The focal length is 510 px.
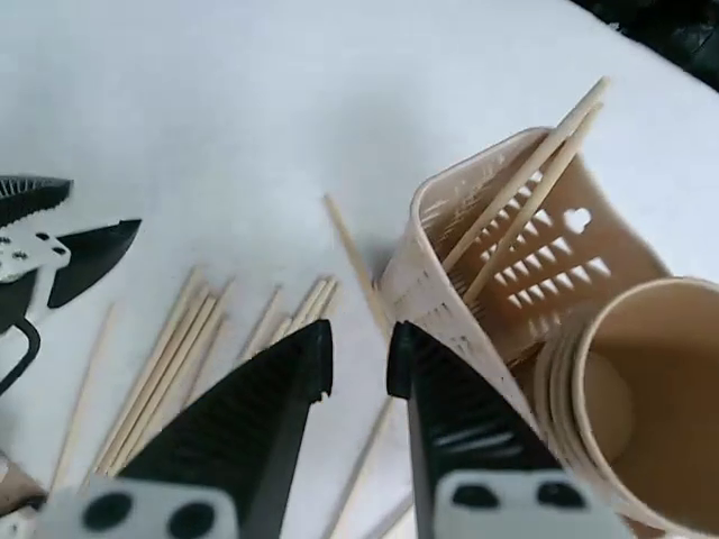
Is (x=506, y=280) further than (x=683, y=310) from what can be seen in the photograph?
Yes

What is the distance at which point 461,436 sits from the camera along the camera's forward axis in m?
0.091

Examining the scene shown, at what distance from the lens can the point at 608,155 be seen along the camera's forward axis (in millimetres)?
371

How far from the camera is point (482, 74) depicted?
0.379 m

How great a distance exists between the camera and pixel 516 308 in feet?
0.992

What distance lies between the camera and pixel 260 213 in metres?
0.339

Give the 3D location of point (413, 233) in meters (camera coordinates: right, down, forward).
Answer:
(0.016, -0.014, 0.189)

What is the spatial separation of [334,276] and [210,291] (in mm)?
79

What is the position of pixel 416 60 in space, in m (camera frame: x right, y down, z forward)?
(0.034, -0.156, 0.377)

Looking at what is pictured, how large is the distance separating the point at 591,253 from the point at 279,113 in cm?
23.4

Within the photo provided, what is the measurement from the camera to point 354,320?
0.328 metres

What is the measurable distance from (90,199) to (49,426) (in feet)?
0.468

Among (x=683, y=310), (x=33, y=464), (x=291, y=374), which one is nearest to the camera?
(x=291, y=374)

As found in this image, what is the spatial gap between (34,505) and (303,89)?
1.028 ft

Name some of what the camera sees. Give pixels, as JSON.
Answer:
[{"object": "cream perforated basket", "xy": [444, 263]}]

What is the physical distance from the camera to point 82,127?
0.344 m

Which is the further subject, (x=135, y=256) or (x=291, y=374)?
(x=135, y=256)

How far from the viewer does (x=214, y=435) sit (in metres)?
0.091
